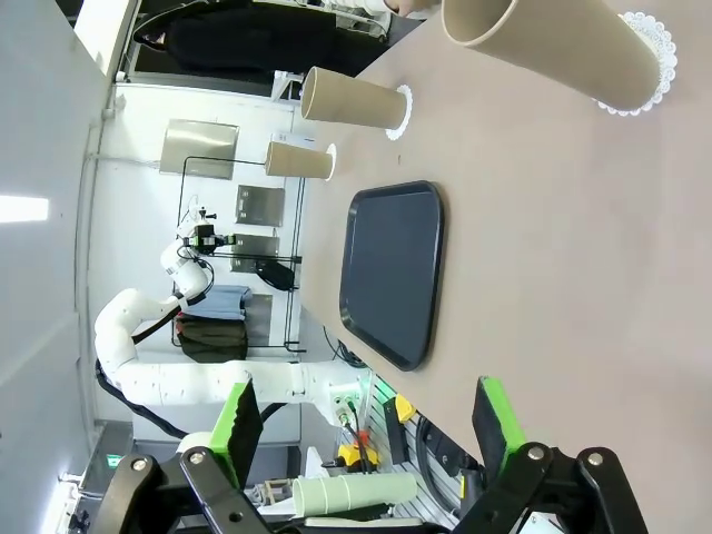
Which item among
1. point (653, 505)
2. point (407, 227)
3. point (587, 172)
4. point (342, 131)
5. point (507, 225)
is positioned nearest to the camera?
point (653, 505)

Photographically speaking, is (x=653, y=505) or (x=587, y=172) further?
(x=587, y=172)

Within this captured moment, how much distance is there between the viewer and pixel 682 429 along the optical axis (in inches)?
7.77

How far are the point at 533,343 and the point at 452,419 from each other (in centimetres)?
16.0

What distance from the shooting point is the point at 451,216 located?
0.488 m

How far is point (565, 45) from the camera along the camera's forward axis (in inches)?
7.28

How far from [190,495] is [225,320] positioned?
416.8cm

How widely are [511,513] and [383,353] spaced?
1.777 feet

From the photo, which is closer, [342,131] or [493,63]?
[493,63]

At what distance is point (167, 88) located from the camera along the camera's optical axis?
3713mm

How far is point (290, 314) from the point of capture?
4504 millimetres

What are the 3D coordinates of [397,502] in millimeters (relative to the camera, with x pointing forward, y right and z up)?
(753, 80, -460)

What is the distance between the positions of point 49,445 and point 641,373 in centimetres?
408.2

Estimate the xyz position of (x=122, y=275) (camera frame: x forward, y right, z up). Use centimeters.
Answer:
(379.0, -251.0, 6.1)

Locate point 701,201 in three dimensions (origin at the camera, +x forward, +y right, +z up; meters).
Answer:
(0.197, 0.229, 0.053)

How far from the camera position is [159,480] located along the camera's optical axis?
0.089 m

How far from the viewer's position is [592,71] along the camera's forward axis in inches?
8.11

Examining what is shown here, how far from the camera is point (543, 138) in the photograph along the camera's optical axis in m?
0.343

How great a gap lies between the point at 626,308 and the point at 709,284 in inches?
2.86

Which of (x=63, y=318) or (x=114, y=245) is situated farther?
(x=114, y=245)

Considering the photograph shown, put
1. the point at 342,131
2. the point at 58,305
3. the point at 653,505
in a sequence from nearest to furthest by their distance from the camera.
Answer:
the point at 653,505, the point at 342,131, the point at 58,305

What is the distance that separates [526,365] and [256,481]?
5.389 meters

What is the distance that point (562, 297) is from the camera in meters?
0.321
